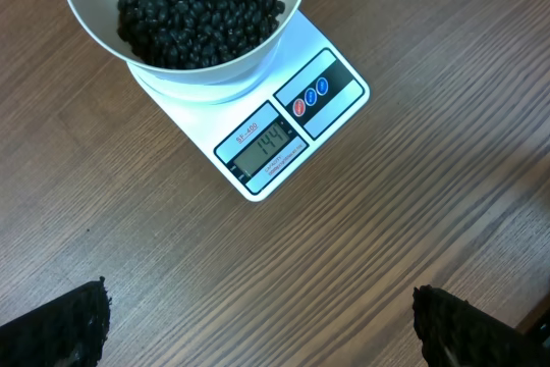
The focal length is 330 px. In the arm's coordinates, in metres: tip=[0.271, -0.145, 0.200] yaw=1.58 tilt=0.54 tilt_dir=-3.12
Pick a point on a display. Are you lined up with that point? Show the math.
Display: at (272, 139)
Spot straight below the gripper: (270, 240)
Gap right in the picture ≈ 0.001 m
Gap up in the picture ≈ 0.091 m
Picture right, in the arm's axes = (cos(yaw), sin(yaw)) = (cos(1.58), sin(1.58)) = (-0.009, 1.000)
Picture up, in the arm's axes = (-sin(yaw), cos(yaw)) = (-1.000, -0.009)
Move = gap right × picture right + gap up × picture up = 0.001 × (-0.009, 1.000) + 0.091 × (-1.000, -0.009) = (-0.091, 0.000) m
New position = tip + move = (0.271, -0.145) + (-0.091, 0.000) = (0.180, -0.145) m
Length of the move = √((-0.091)² + 0.000²) = 0.091 m
Lined up (within 0.02 m)? 0.091 ≥ 0.02, so no
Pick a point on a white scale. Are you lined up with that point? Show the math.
White scale: at (259, 120)
Spot straight below the gripper: (270, 240)
Gap right in the picture ≈ -0.011 m
Gap up in the picture ≈ 0.106 m
Picture right, in the arm's axes = (cos(yaw), sin(yaw)) = (cos(1.58), sin(1.58)) = (-0.009, 1.000)
Picture up, in the arm's axes = (-sin(yaw), cos(yaw)) = (-1.000, -0.009)
Move = gap right × picture right + gap up × picture up = -0.011 × (-0.009, 1.000) + 0.106 × (-1.000, -0.009) = (-0.106, -0.012) m
New position = tip + move = (0.271, -0.145) + (-0.106, -0.012) = (0.165, -0.157) m
Length of the move = √((-0.106)² + (-0.012)²) = 0.107 m
Lined up (within 0.02 m)? 0.107 ≥ 0.02, so no
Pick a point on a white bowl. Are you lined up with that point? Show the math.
White bowl: at (93, 20)
Spot straight below the gripper: (270, 240)
Gap right in the picture ≈ -0.125 m
Gap up in the picture ≈ 0.157 m
Picture right, in the arm's axes = (cos(yaw), sin(yaw)) = (cos(1.58), sin(1.58)) = (-0.009, 1.000)
Picture up, in the arm's axes = (-sin(yaw), cos(yaw)) = (-1.000, -0.009)
Move = gap right × picture right + gap up × picture up = -0.125 × (-0.009, 1.000) + 0.157 × (-1.000, -0.009) = (-0.156, -0.126) m
New position = tip + move = (0.271, -0.145) + (-0.156, -0.126) = (0.115, -0.271) m
Length of the move = √((-0.156)² + (-0.126)²) = 0.201 m
Lined up (within 0.02 m)? 0.201 ≥ 0.02, so no
